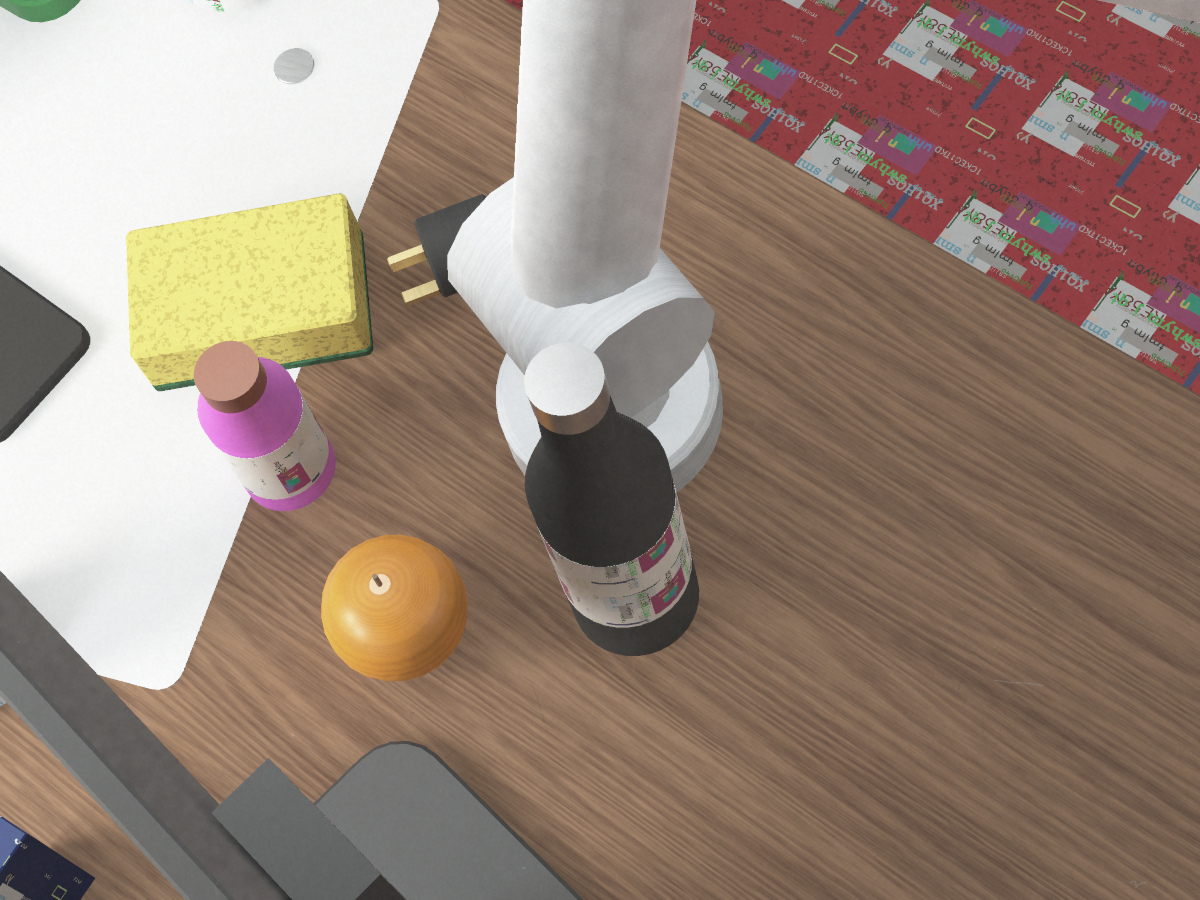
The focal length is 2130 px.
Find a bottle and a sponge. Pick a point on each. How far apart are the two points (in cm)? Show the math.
Bottle: pixel (262, 427), depth ≈ 96.4 cm
Sponge: pixel (249, 288), depth ≈ 104.4 cm
Offset in the image plane ≈ 7.2 cm
Depth offset = 104.4 - 96.4 = 8.0 cm
Distance = √(offset in the image plane² + depth offset²) = √(7.2² + 8.0²) = 10.8 cm
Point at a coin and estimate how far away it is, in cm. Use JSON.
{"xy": [293, 66], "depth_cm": 114.2}
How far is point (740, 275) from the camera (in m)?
1.06
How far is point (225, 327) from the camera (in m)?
1.04
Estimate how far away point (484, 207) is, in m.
0.91
